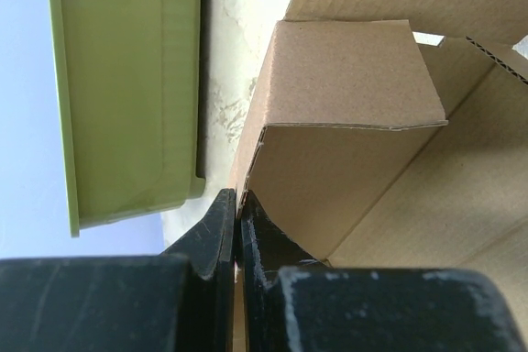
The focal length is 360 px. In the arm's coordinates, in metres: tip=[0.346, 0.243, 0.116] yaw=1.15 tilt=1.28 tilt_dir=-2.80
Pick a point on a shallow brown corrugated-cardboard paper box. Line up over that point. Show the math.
Shallow brown corrugated-cardboard paper box: pixel (349, 158)
Where the gripper would land: (401, 181)
Error right in the picture: about 0.002 m
Error up in the picture: about 0.014 m
Picture right, in the arm's axes = (cos(yaw), sin(yaw)) = (cos(1.15), sin(1.15)) = (0.408, 0.913)
Picture up, in the arm's axes = (-sin(yaw), cos(yaw)) = (-0.913, 0.408)
Move = error right * picture right + error up * picture up = 0.002 * (0.408, 0.913) + 0.014 * (-0.913, 0.408) = (-0.012, 0.008) m
New position = tip + move = (0.346, 0.243) + (-0.012, 0.008) = (0.334, 0.251) m
Length of the move = sqrt((-0.012)^2 + 0.008^2) = 0.014 m
Lined up already (within 0.02 m)? 0.014 < 0.02, so yes
